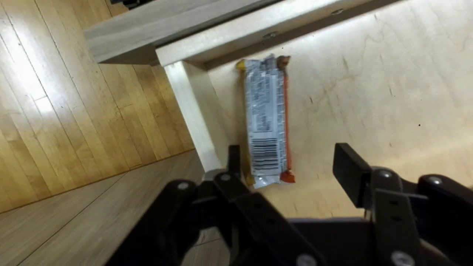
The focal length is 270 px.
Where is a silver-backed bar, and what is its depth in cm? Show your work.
Location: (264, 118)
Endpoints: (263, 59), (280, 182)
Size in the image = √((280 - 263)² + (182 - 59)²) = 124 px
True size ≈ 11.6 cm
Depth = focal length × true size / size in the image = 270 × 11.6 / 124 = 25.3 cm
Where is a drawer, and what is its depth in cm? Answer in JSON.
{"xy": [362, 99], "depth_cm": 26.1}
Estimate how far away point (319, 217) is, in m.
0.291
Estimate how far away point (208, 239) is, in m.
0.362
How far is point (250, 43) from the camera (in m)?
0.228
